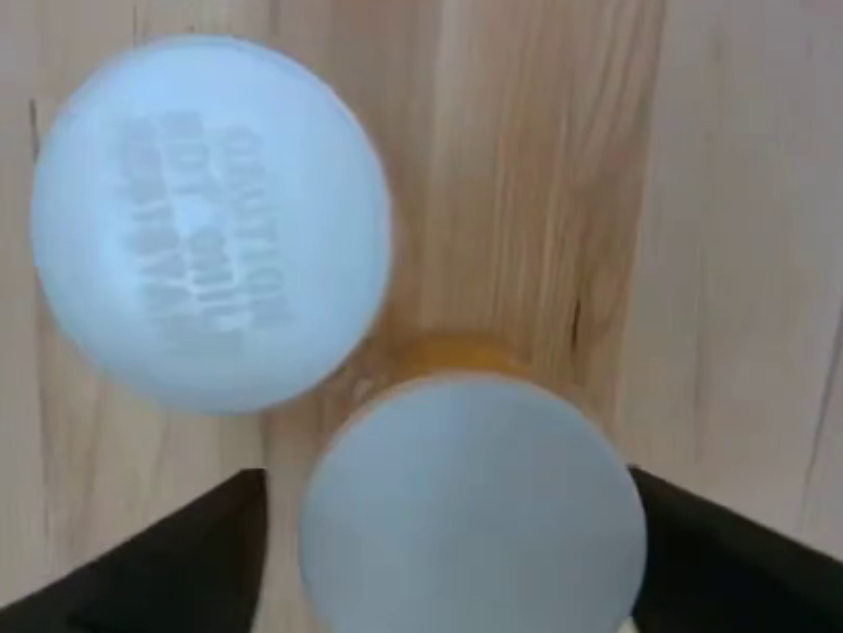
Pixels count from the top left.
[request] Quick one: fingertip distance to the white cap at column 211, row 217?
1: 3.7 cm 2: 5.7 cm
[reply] 2
